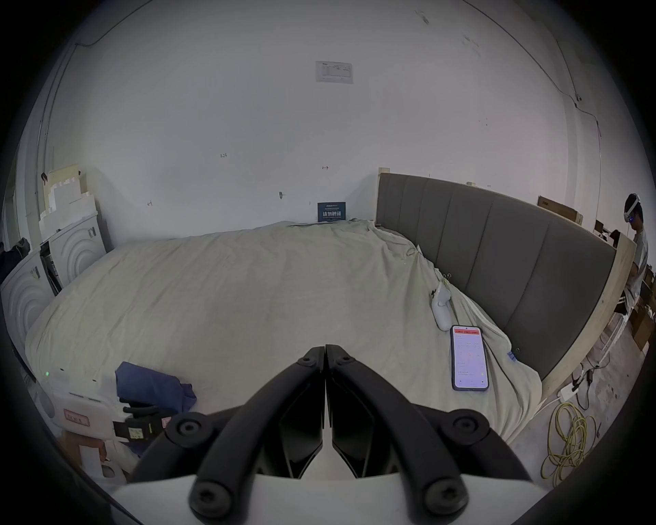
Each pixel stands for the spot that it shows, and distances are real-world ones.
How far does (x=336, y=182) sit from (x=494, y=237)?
948 millimetres

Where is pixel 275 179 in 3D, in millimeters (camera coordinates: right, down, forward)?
(-310, -494, 1052)

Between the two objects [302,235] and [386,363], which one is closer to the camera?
[386,363]

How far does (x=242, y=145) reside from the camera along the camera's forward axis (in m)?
0.93

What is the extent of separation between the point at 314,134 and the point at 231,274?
0.89 m

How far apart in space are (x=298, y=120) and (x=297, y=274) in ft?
3.00

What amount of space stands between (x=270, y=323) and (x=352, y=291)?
227 millimetres

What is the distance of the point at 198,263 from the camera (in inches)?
26.34

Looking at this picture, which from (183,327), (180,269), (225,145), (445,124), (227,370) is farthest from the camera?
(445,124)

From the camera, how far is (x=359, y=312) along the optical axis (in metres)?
0.45

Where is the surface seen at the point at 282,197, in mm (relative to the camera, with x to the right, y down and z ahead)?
(-276, -398, 1107)

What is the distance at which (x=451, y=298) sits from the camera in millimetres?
438

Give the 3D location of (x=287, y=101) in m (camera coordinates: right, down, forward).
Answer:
(-0.233, -0.926, 0.844)

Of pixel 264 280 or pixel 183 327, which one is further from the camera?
pixel 264 280

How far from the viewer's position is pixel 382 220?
3.320 feet

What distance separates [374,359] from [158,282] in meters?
0.76

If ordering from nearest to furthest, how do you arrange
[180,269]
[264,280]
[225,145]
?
1. [264,280]
2. [180,269]
3. [225,145]

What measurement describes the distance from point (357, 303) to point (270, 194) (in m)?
0.90

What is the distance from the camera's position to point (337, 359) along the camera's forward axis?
0.281 feet

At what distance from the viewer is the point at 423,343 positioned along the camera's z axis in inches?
14.03

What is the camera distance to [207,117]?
2.598 ft

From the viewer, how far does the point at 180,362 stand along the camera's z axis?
29.7 centimetres
